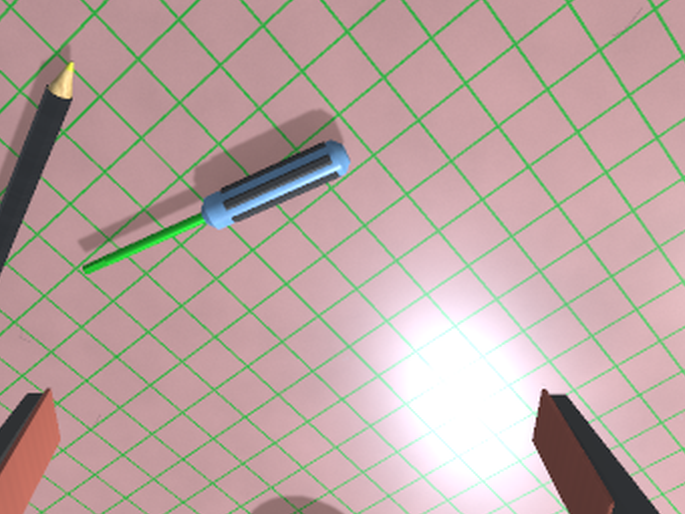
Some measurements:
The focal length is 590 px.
**Question:** does the pencil at (x=13, y=206) exceed 420 millimeters in distance from the camera
Write 1 for yes and 0 for no.
**Answer:** 0

**Question:** Is the screwdriver at (x=248, y=196) more distant from the camera than 120 millimeters? Write 1 for yes and 0 for no.
**Answer:** 1

**Question:** What's the additional depth of point (x=504, y=424) compared with point (x=407, y=232), in millimetres?
**Answer:** 47

**Question:** Which is closer to the camera if you compare point (x=93, y=261) and point (x=174, y=3)?
**Answer:** point (x=174, y=3)

**Question:** depth from camera for point (x=204, y=234)
Use millimetres.
**Answer:** 220

**Question:** At what distance from the camera does point (x=575, y=337) appear, in millimetres?
**Answer:** 250

